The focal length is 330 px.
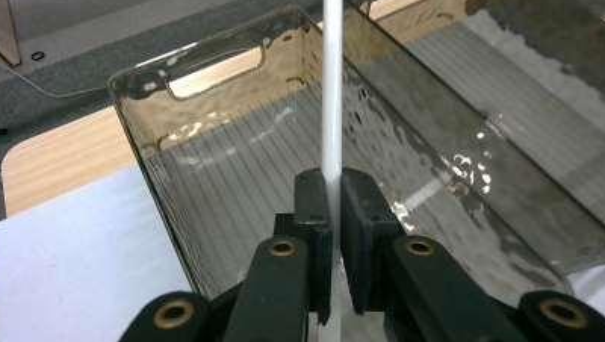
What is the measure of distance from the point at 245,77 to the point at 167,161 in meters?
0.099

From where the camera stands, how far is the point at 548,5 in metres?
0.277

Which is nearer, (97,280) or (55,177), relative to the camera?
(97,280)

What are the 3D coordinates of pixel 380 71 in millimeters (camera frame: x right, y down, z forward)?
(65, -83, 274)

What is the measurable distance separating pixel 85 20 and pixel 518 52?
1.704 metres

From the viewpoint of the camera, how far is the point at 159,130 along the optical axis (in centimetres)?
28.8

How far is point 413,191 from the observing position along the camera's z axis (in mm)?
233

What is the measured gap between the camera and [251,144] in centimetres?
28.5

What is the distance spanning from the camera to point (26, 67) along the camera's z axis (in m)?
1.304

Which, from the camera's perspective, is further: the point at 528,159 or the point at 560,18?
the point at 560,18

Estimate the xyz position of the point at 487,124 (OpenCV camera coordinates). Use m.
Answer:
(0.114, -0.028, 0.200)

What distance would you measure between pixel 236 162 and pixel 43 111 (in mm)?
1297

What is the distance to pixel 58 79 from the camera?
1.270 meters

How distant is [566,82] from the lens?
29.1 cm

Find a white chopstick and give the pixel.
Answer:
[331,82]

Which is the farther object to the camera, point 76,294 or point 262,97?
point 262,97

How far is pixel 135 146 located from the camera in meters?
0.196

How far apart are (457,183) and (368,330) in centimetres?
10.9
